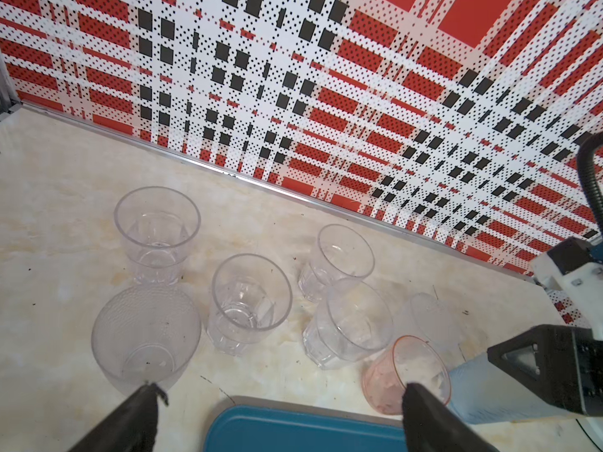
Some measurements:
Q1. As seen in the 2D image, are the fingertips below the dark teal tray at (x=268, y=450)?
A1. No.

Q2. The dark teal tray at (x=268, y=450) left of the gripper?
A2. Yes.

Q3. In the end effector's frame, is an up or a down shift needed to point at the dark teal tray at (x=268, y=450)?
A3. Down.

